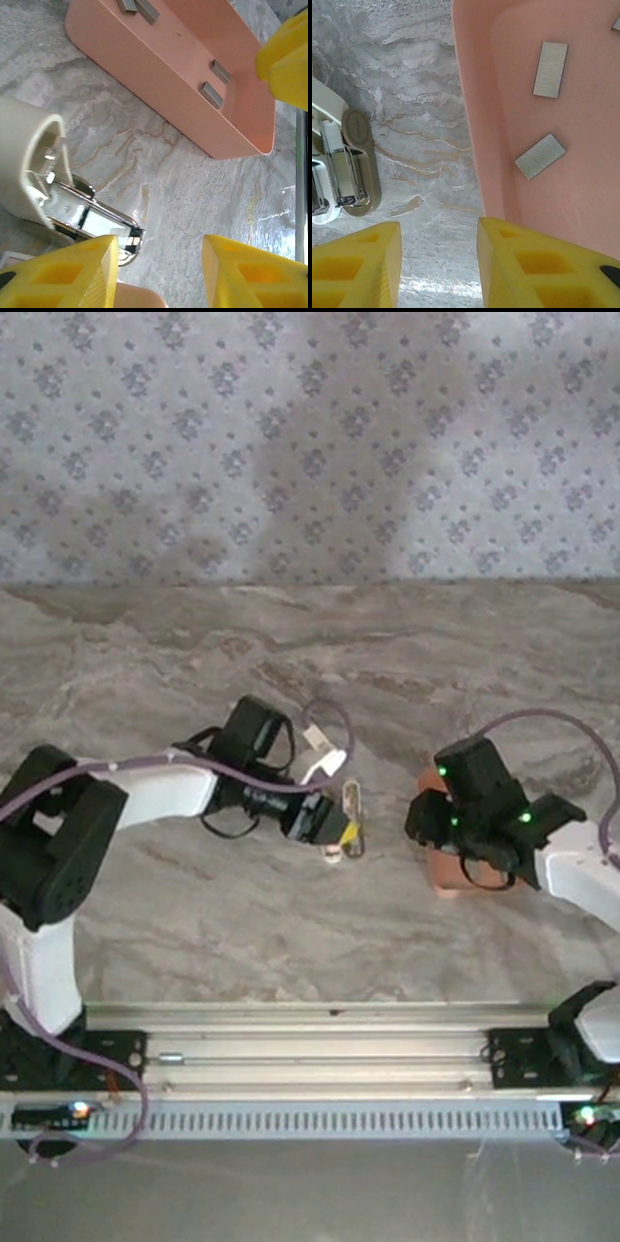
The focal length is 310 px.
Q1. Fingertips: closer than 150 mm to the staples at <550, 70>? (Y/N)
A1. Y

